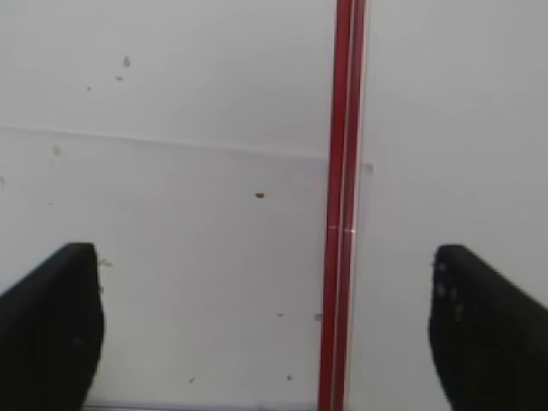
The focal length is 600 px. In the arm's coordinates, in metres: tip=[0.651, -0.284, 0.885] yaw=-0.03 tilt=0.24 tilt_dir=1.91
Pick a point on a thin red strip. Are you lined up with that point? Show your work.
Thin red strip: pixel (350, 144)
Spot straight below the gripper: (290, 164)
Offset right in the picture ≈ 0.024 m
Offset up in the picture ≈ 0.009 m
Picture right, in the arm's axes = (cos(yaw), sin(yaw)) = (cos(-0.03), sin(-0.03)) = (1.000, -0.030)
Picture up, in the arm's axes = (-sin(yaw), cos(yaw)) = (0.030, 1.000)
Move = offset right · picture right + offset up · picture up = 0.024 · (1.000, -0.030) + 0.009 · (0.030, 1.000) = (0.024, 0.008) m
New position = tip + move = (0.651, -0.284) + (0.024, 0.008) = (0.675, -0.276) m
Distance to move = √(0.024² + 0.008²) = 0.025 m
Lined up (within 0.02 m)? 0.025 ≥ 0.02, so no
